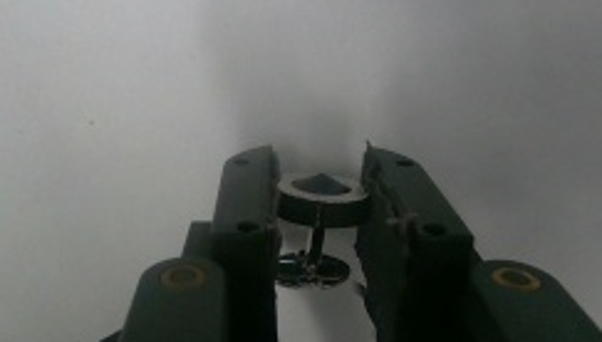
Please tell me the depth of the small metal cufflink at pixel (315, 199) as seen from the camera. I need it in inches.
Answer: The small metal cufflink at pixel (315, 199) sits about 3.5 inches away.
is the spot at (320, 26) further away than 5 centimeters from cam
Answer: Yes
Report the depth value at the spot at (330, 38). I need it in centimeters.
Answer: 10.9 centimeters.
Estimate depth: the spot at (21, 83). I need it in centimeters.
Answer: 10.8 centimeters.
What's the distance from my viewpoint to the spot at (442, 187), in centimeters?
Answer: About 12.4 centimeters.
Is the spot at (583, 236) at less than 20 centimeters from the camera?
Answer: Yes
